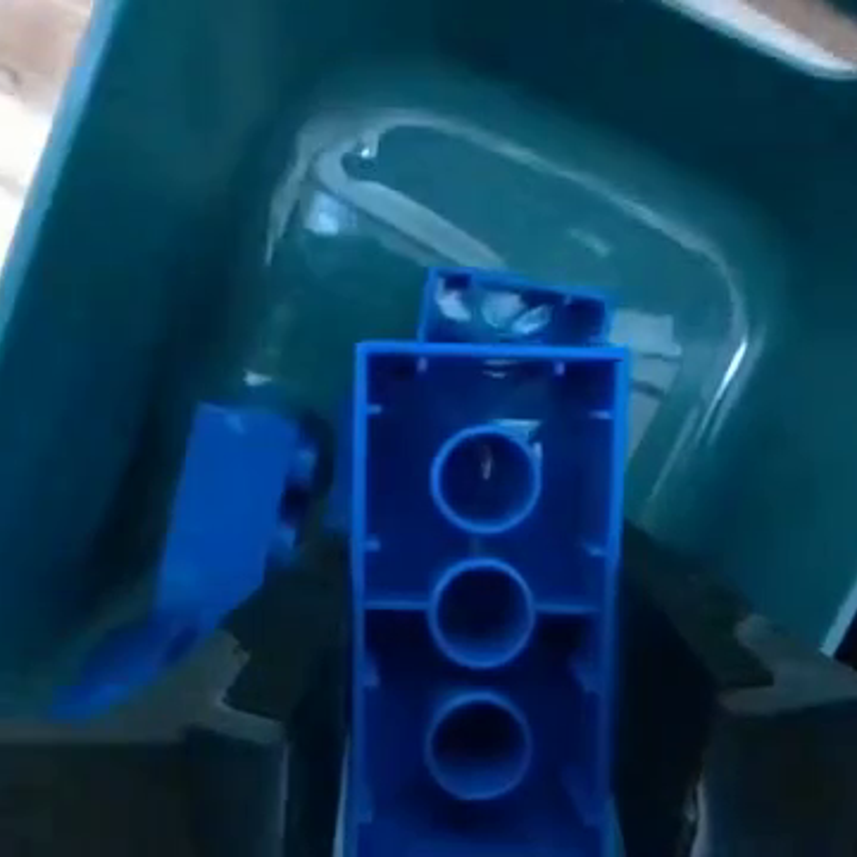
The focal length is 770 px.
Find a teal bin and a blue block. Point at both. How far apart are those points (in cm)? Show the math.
Teal bin: pixel (841, 229), depth ≈ 14.5 cm
Blue block: pixel (460, 605), depth ≈ 8.4 cm
Difference in the image plane ≈ 9.8 cm
Depth difference = 14.5 - 8.4 = 6.1 cm
Total distance = √(difference in the image plane² + depth difference²) = √(9.8² + 6.1²) = 11.5 cm
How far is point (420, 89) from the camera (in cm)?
16.0
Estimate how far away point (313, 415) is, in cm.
16.0
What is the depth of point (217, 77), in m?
0.121
